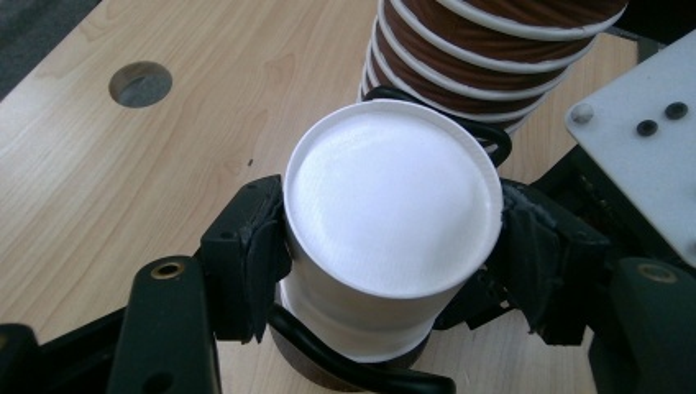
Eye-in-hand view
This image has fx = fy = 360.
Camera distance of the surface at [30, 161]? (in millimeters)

258 millimeters from the camera.

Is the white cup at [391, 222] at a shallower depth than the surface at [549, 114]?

Yes

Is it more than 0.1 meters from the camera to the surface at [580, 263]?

No

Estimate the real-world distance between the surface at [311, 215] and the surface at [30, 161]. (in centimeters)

Somewhere around 28.1 centimeters.

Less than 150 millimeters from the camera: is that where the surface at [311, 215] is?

Yes

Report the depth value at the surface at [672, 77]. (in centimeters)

That's 9.4 centimeters.

